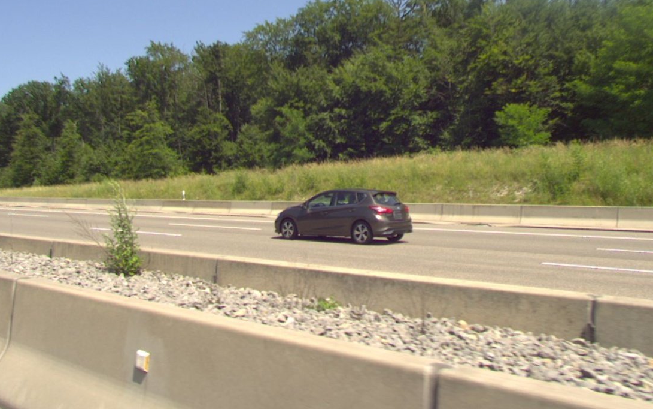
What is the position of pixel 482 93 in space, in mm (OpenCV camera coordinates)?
(12331, -8509, 47325)

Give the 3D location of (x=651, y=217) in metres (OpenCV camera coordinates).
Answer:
(11.20, 0.42, 20.93)

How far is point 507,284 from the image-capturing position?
9266 millimetres

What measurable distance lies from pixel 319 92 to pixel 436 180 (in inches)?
924

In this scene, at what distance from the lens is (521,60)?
41474 mm

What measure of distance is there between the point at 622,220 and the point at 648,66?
56.2 feet

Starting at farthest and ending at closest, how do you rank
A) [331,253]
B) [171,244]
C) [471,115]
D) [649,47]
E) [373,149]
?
[373,149], [471,115], [649,47], [171,244], [331,253]

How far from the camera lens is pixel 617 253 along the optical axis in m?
13.8

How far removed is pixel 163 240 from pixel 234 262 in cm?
670

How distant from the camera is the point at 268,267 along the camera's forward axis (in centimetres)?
1141

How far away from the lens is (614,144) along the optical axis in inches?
1284

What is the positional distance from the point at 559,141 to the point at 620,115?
6.06 meters

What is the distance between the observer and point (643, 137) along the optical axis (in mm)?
34685

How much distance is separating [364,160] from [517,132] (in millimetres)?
15860

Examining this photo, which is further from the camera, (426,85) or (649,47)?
(426,85)

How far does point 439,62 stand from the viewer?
53007 mm

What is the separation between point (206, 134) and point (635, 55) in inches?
1930

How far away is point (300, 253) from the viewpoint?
14232mm

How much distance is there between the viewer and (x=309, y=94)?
5354 cm

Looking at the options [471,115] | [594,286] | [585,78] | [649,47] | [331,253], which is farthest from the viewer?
[471,115]

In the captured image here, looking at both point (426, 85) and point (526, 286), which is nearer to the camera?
point (526, 286)

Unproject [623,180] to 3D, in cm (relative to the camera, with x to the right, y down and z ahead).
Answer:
(1227, -99, 2505)

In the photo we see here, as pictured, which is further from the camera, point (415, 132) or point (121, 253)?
point (415, 132)
